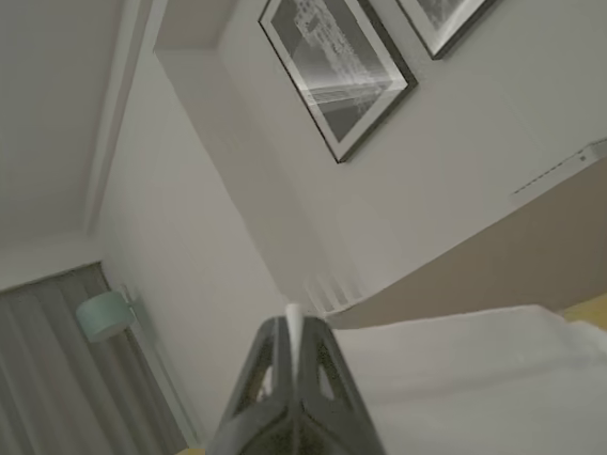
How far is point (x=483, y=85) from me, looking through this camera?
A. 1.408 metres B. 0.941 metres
A. 1.408 metres
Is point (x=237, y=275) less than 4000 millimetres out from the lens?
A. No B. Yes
B. Yes
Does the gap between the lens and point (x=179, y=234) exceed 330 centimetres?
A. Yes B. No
B. No
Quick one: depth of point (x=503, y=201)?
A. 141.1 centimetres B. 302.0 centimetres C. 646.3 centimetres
A. 141.1 centimetres
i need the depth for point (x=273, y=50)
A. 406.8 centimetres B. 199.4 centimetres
B. 199.4 centimetres
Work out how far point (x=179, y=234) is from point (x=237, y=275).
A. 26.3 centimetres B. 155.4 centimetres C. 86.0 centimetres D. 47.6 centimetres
D. 47.6 centimetres
